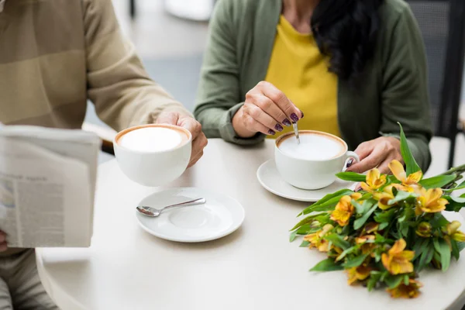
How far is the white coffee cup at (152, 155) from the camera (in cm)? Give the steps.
Edges: (113, 148), (192, 148)
True span across the line of sight: about 13.0 cm
Span in the image = 192 - 113 = 79 px
Focal length: about 520 px
Depth = focal length * true span / span in the image = 520 * 13.0 / 79 = 85.6 cm
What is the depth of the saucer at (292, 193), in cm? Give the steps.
Edges: (262, 163), (353, 188)
True span across the line of sight: about 18.0 cm
Span in the image = sqrt((353 - 262)^2 + (188 - 163)^2) = 94 px
Depth = focal length * true span / span in the image = 520 * 18.0 / 94 = 99.6 cm
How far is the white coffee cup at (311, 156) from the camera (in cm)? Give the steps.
Edges: (274, 160), (358, 160)
True span across the line of sight: about 15.4 cm
Span in the image = 358 - 274 = 84 px
Depth = focal length * true span / span in the image = 520 * 15.4 / 84 = 95.3 cm
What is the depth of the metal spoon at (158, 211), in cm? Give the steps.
Edges: (136, 210), (205, 201)
True span across the line of sight: about 11.9 cm
Span in the image = sqrt((205 - 136)^2 + (210 - 201)^2) = 70 px
Depth = focal length * true span / span in the image = 520 * 11.9 / 70 = 88.4 cm
